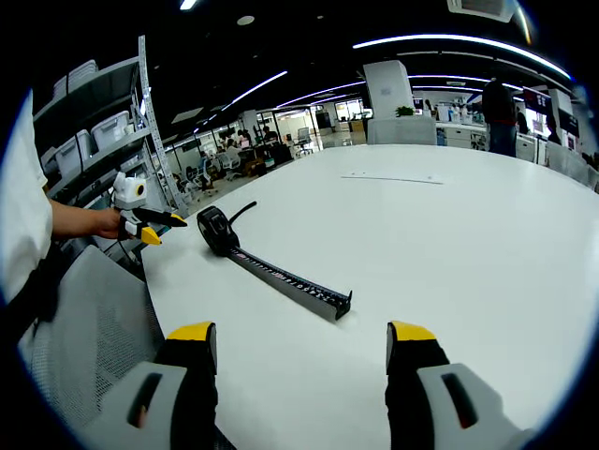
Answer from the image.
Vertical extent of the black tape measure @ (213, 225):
7.5 cm
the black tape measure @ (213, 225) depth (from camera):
32.3 cm
